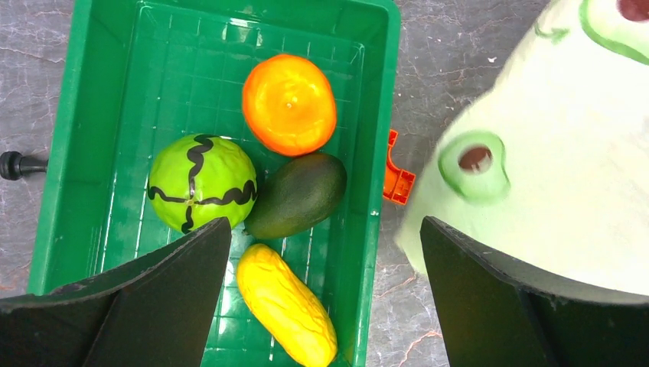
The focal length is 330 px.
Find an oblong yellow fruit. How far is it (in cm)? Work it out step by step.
Location: (282, 302)
Edges: (264, 327), (308, 289)
Size in the image = √((308 − 264)² + (327 − 289)²) = 58 px
Physical size ≈ 4.6 cm
Distance from the camera = focal length × physical size / size in the image = 330 × 4.6 / 58 = 26.2 cm
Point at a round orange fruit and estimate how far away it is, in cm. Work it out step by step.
Location: (289, 102)
Edges: (272, 57), (305, 154)
Size in the image = √((305 − 272)² + (154 − 57)²) = 102 px
Physical size ≈ 8.0 cm
Distance from the camera = focal length × physical size / size in the image = 330 × 8.0 / 102 = 25.9 cm
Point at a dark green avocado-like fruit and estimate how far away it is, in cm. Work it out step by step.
Location: (303, 191)
Edges: (245, 226), (344, 168)
Size in the image = √((344 − 245)² + (226 − 168)²) = 115 px
Physical size ≈ 9.7 cm
Distance from the camera = focal length × physical size / size in the image = 330 × 9.7 / 115 = 27.8 cm
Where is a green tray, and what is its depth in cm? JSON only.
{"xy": [165, 55], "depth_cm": 30.2}
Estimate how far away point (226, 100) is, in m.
0.31
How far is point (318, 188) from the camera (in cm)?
26.6
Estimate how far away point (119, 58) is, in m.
0.28
